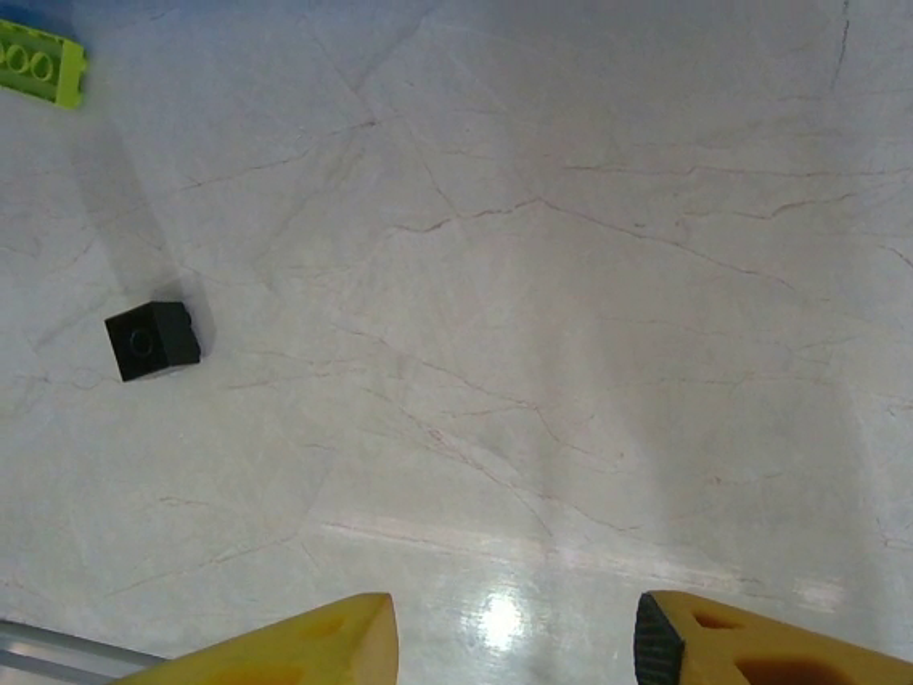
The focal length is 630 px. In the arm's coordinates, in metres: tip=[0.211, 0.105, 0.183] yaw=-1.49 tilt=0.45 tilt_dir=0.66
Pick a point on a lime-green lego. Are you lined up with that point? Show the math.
Lime-green lego: pixel (40, 63)
Spot straight below the gripper: (622, 436)
Offset right in the image ≈ -0.282 m
Offset up in the image ≈ 0.178 m
Image right, in the arm's axes = (cos(yaw), sin(yaw)) = (cos(-1.49), sin(-1.49)) = (0.081, -0.997)
Image up, in the arm's axes = (-sin(yaw), cos(yaw)) = (0.997, 0.081)
Move = offset right * image right + offset up * image up = -0.282 * (0.081, -0.997) + 0.178 * (0.997, 0.081) = (0.155, 0.296) m
Target = tip + move = (0.211, 0.105) + (0.155, 0.296) = (0.366, 0.401) m
Distance to move = sqrt(0.155^2 + 0.296^2) = 0.334 m
Lined up (within 0.02 m)? 0.334 >= 0.02, so no
